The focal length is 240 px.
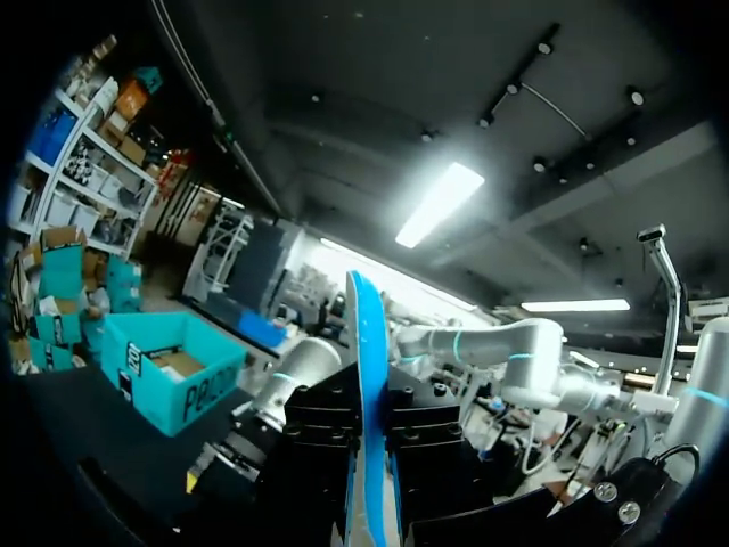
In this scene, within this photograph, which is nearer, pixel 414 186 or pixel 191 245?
pixel 414 186

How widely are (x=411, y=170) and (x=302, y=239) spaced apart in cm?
307.3

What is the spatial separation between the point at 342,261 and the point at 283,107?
3.272 metres

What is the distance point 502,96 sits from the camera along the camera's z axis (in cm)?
125.9

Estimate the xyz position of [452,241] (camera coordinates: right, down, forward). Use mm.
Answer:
(1335, -647, 3755)

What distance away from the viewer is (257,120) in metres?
2.609

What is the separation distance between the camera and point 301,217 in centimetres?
487.3

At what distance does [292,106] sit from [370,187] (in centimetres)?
167.9

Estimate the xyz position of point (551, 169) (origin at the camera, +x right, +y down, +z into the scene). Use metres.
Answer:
(1.705, -1.051, 1.616)

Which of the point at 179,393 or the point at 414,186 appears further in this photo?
the point at 414,186

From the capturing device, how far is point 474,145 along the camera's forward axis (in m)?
1.936

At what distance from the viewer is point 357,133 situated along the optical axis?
249.9 centimetres

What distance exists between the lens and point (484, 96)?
1.357 meters

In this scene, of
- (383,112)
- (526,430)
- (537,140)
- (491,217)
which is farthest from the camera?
(491,217)

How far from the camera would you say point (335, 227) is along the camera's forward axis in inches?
191.51

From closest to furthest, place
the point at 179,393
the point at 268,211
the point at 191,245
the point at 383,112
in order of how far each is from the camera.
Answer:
the point at 179,393, the point at 383,112, the point at 191,245, the point at 268,211

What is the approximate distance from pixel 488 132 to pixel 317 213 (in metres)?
3.882

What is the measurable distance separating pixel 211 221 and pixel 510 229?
4760mm

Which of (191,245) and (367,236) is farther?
(367,236)

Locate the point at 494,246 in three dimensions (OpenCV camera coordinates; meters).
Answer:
(1.913, -0.524, 3.359)

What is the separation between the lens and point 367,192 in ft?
11.764

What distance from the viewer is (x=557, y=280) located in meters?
3.162

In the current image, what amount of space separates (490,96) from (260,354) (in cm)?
253.2
